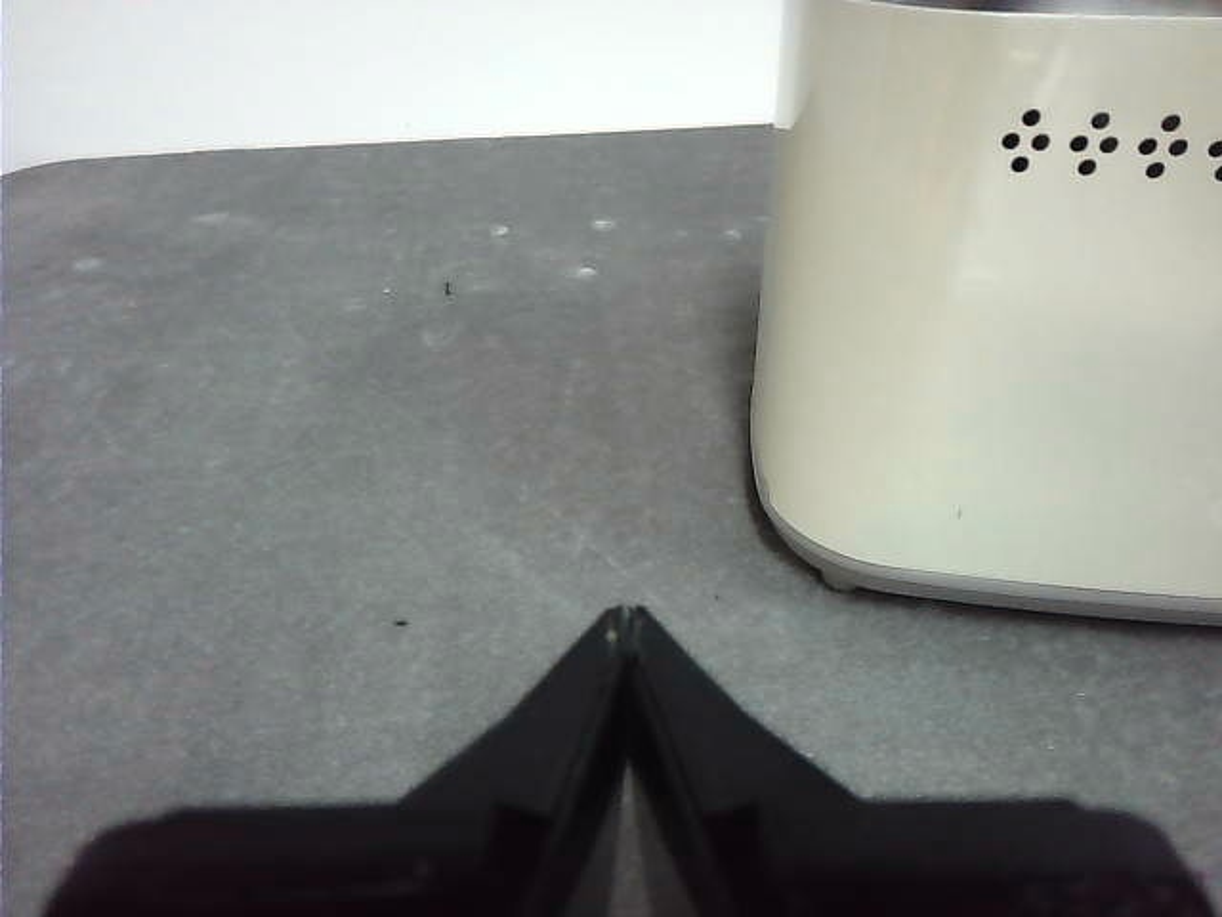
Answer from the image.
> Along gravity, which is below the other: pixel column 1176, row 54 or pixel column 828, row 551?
Pixel column 828, row 551.
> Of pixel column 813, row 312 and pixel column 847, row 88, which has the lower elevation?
Pixel column 813, row 312.
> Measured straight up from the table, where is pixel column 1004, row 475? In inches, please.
Around 2.4 in.
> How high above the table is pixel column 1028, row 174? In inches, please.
Around 5.4 in.
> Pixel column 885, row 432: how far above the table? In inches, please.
Around 2.7 in.
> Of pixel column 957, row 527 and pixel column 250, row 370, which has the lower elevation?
Pixel column 250, row 370.
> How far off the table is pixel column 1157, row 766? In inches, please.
Around 0.0 in.
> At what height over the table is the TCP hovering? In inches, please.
Around 3.9 in.
